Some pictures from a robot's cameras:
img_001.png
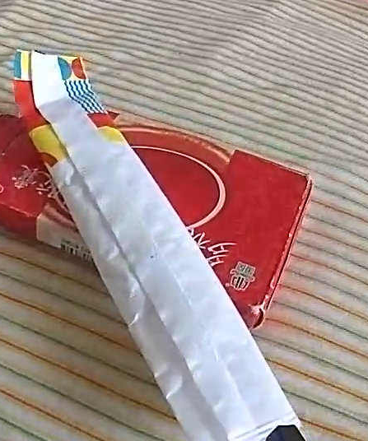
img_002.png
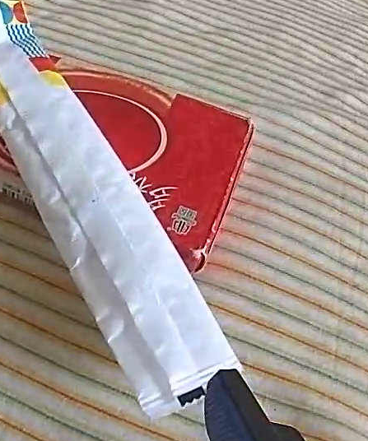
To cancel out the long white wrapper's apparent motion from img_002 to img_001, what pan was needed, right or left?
Right

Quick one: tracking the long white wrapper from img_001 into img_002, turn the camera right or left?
Left

